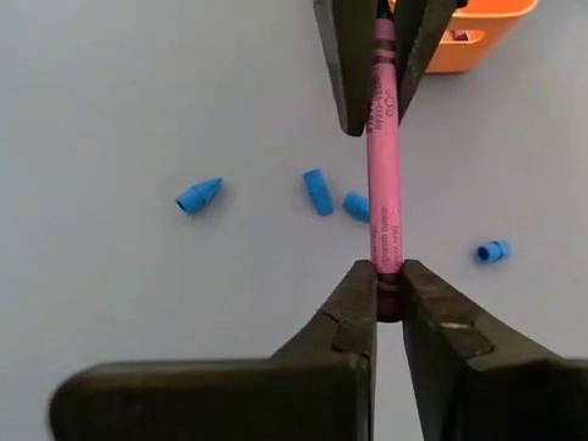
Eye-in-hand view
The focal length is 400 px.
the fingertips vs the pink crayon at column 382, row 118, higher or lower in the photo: lower
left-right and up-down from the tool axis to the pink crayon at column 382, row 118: left by 0.2 centimetres, then up by 4.3 centimetres
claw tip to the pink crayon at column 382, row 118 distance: 4.5 centimetres
